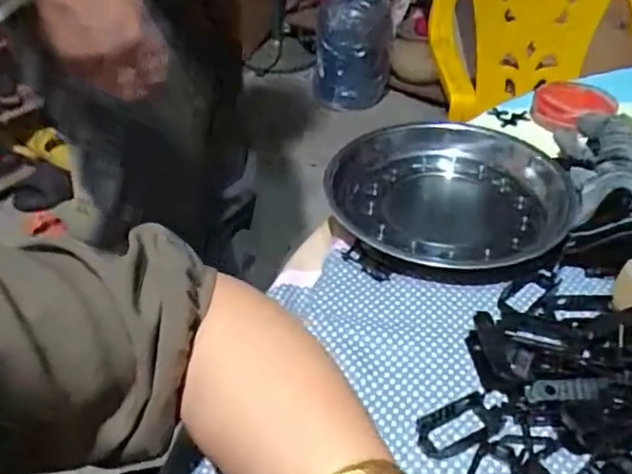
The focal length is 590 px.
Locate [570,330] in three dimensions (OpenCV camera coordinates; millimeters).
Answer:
(154, 56, 349)

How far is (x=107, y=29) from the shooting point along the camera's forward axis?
1.687ft

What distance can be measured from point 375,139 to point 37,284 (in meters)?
0.337

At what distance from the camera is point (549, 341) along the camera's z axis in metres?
0.342

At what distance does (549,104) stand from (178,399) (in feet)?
1.550

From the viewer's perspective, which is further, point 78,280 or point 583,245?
point 583,245

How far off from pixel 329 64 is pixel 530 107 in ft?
6.698

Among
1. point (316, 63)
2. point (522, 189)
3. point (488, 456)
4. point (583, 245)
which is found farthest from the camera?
point (316, 63)

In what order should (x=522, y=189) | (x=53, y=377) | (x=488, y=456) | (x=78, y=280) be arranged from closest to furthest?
1. (x=53, y=377)
2. (x=78, y=280)
3. (x=488, y=456)
4. (x=522, y=189)

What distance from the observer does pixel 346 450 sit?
0.828 feet

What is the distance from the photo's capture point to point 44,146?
76.91 inches

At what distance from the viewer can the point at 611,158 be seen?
43.4cm

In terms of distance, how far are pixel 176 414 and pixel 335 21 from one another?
2391 millimetres

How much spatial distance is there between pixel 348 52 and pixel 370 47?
3.77 inches

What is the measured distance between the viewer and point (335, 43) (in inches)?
95.21

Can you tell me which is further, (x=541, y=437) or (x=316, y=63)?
(x=316, y=63)

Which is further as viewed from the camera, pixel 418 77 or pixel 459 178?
pixel 418 77

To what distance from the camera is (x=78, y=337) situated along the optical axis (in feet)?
0.820

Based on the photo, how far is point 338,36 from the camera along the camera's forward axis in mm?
2397

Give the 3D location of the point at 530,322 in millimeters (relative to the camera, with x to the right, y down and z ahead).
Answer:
(134, 53, 360)

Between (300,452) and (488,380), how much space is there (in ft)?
0.441

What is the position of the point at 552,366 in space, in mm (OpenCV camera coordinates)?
(131, 72, 320)

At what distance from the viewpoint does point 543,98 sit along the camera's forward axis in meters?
0.590
